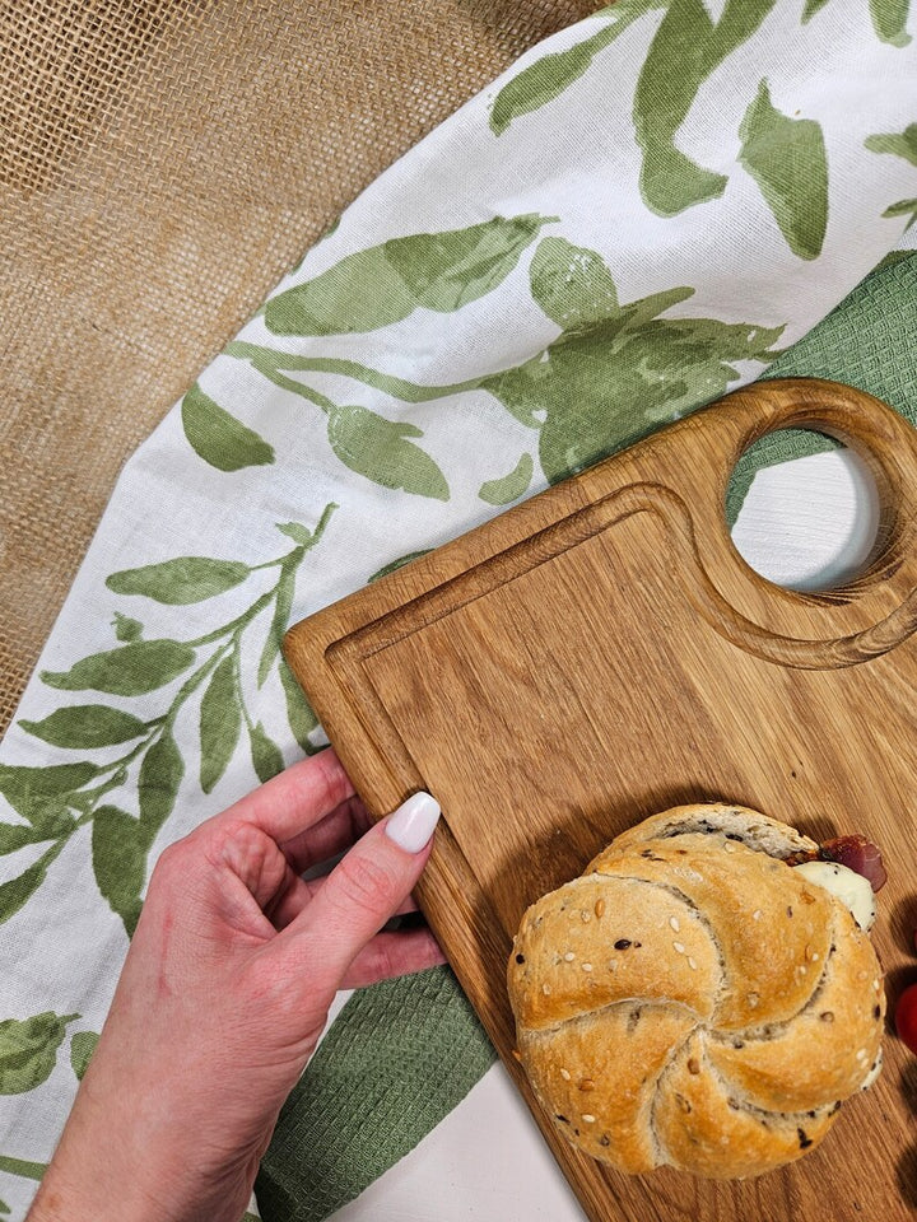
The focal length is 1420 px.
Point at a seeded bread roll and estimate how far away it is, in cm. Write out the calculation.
Position in the image: (697, 998)
Endpoints: (518, 934), (878, 1064)
Span in the image = √((878 − 518)² + (1064 − 934)²) = 383 px
True span ≈ 10.5 cm
Distance = focal length × true span / span in the image = 1420 × 10.5 / 383 = 38.9 cm
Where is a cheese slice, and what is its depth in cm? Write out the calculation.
Position in the image: (843, 889)
Endpoints: (803, 862), (875, 913)
Span in the image = √((875 − 803)² + (913 − 862)²) = 88 px
True span ≈ 2.5 cm
Distance = focal length × true span / span in the image = 1420 × 2.5 / 88 = 40.3 cm
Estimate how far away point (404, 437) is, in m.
0.451
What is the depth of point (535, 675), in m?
0.435
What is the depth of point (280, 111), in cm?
43.5
